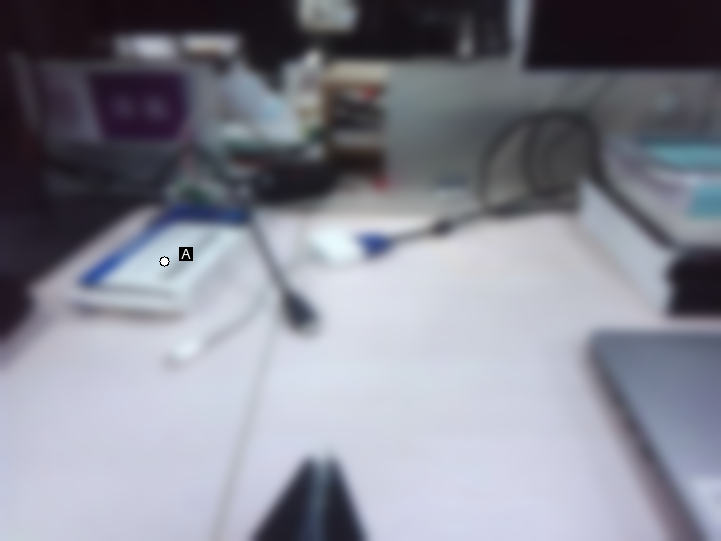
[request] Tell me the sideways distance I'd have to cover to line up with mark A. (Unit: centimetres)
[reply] Left by 17.9 cm
